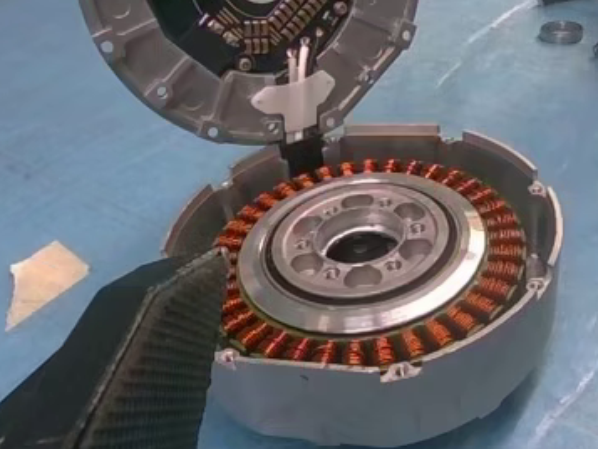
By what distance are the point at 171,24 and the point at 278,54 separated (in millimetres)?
30

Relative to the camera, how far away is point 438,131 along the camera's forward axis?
0.596 feet

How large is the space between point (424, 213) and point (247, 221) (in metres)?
0.047

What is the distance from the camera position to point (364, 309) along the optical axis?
0.141 meters

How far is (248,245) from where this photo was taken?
0.166 meters

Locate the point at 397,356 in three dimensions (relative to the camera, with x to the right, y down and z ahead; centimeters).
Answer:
(2.0, 2.7, 13.3)

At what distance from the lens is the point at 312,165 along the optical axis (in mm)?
190

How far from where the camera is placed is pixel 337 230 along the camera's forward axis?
6.59 inches

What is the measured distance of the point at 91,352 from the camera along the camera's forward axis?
7.3 cm

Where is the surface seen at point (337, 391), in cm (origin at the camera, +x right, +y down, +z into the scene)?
(0.8, 3.2, 12.6)

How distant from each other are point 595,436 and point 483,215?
5.7cm

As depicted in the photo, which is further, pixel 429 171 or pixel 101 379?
pixel 429 171

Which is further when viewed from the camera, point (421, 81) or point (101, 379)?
point (421, 81)

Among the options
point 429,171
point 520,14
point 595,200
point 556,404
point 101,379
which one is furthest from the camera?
point 520,14

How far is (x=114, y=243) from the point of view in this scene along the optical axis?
224 mm

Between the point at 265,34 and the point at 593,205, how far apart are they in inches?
4.62

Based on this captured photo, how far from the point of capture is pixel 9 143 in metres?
0.291

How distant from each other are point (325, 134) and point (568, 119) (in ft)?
0.375

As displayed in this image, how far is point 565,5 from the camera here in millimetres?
332

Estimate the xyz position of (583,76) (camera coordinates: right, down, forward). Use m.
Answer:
(0.124, -0.065, 0.273)

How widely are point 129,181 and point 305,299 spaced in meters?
0.126

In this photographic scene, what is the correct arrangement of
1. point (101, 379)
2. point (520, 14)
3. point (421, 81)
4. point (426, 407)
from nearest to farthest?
point (101, 379) < point (426, 407) < point (421, 81) < point (520, 14)

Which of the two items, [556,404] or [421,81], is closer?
[556,404]
